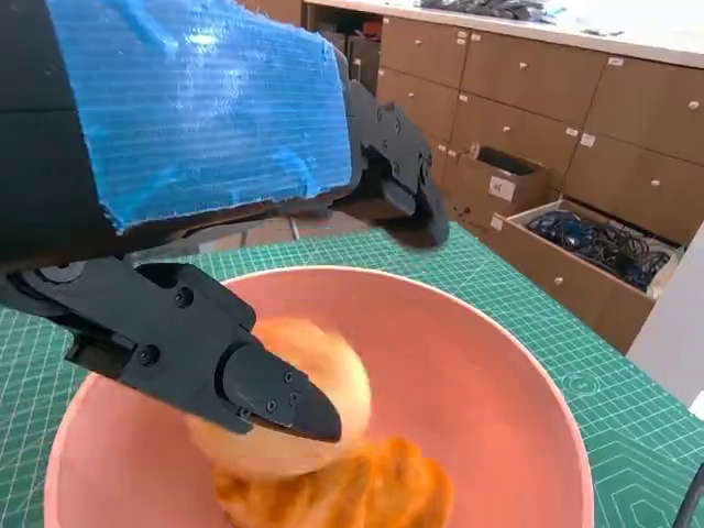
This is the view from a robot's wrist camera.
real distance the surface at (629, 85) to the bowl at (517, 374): 1.7 m
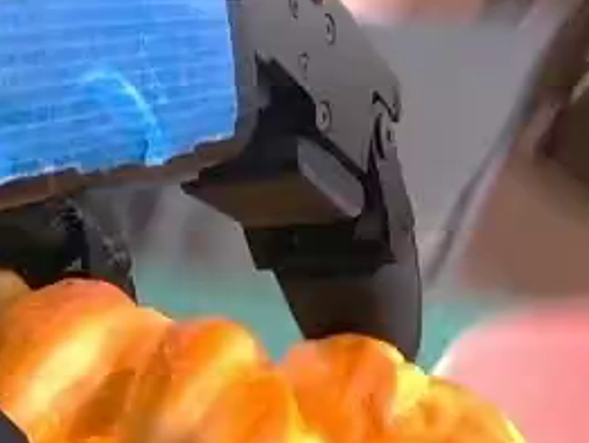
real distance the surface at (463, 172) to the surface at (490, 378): 1.0 m
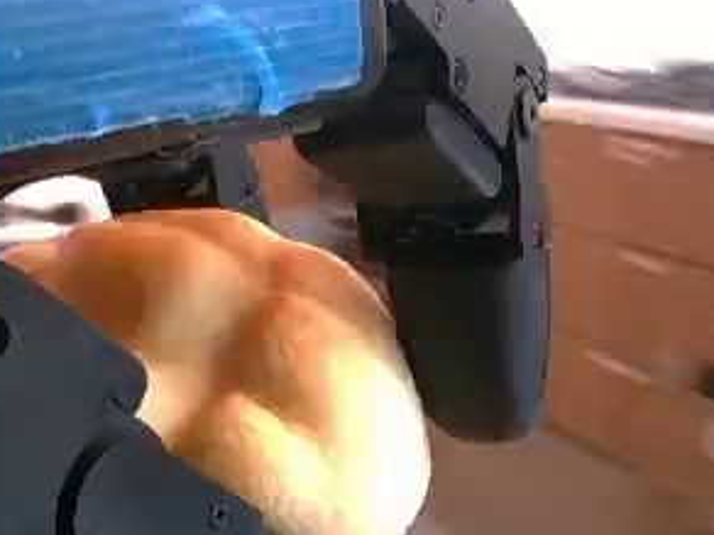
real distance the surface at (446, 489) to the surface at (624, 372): 0.5 m
